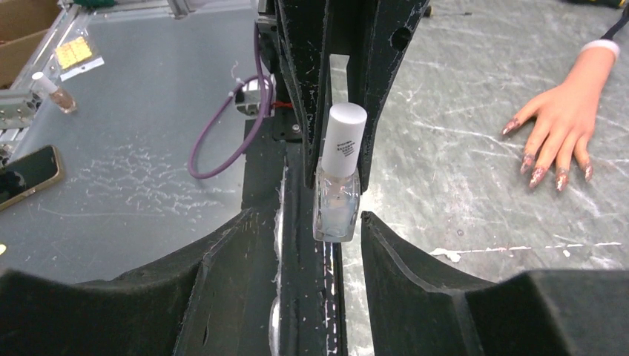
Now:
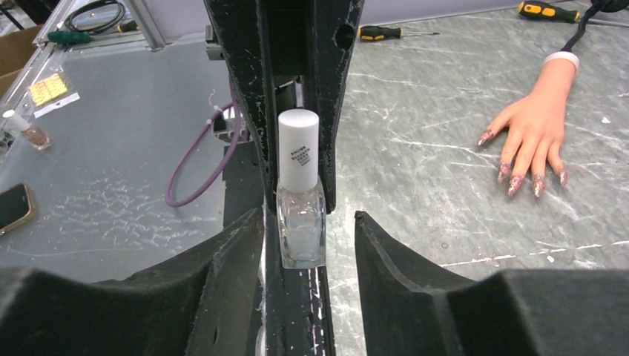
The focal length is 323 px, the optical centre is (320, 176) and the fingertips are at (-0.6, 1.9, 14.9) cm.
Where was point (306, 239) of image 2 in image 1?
[337, 217]
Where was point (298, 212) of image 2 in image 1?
[333, 194]
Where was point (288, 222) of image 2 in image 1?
[323, 201]
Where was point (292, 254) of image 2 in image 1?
[323, 228]
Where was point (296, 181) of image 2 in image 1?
[337, 168]
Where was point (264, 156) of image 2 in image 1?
[309, 139]
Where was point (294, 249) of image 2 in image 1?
[324, 223]
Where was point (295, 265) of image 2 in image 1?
[322, 238]
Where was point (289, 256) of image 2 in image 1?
[320, 228]
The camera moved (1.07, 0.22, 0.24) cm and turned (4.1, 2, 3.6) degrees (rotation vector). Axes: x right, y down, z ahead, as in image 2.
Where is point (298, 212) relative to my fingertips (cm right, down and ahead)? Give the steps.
In image 1: (333, 194)
Lens distortion: small
With the camera's turn undone = (333, 194) rotated by (-4.1, -2, -3.6) degrees = (324, 217)
Shift in x = 324 - 298 = 26 px
Pixels from centre = 324 - 320 = 4 px
Depth = (focal length * move right - pixels from centre * move ahead) / shift = (323 * 1.07 - 4 * 0.24) / 26 = (345.61 - 0.96) / 26 = 344.65 / 26 = 13.3 cm
Right of the camera = (x - centre x) * depth / focal length = (298 - 320) * 13.3 / 323 = -0.9 cm
Down from the camera = (y - centre y) * depth / focal length = (212 - 176) * 13.3 / 323 = 1.5 cm
From the fingertips = (right, down, depth) - fingertips = (-0.9, 1.5, 13.3) - (-0.6, 1.9, 14.9) = (-0.3, -0.4, -1.6) cm
Between the fingers? maybe
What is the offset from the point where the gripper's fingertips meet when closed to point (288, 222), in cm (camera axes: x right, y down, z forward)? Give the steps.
In image 1: (323, 201)
Lens distortion: small
With the camera's turn undone = (323, 201) rotated by (-4.1, -2, -3.6) degrees = (314, 225)
Shift in x = 314 - 288 = 26 px
Pixels from centre = 314 - 320 = -6 px
Depth = (focal length * move right - pixels from centre * move ahead) / shift = (323 * 1.07 - (-6) * 0.24) / 26 = (345.61 - (-1.44)) / 26 = 347.05 / 26 = 13.3 cm
Right of the camera = (x - centre x) * depth / focal length = (288 - 320) * 13.3 / 323 = -1.3 cm
Down from the camera = (y - centre y) * depth / focal length = (222 - 176) * 13.3 / 323 = 1.9 cm
From the fingertips = (right, down, depth) - fingertips = (-1.3, 1.9, 13.3) - (-0.6, 1.9, 14.9) = (-0.7, 0.0, -1.6) cm
Between the fingers? maybe
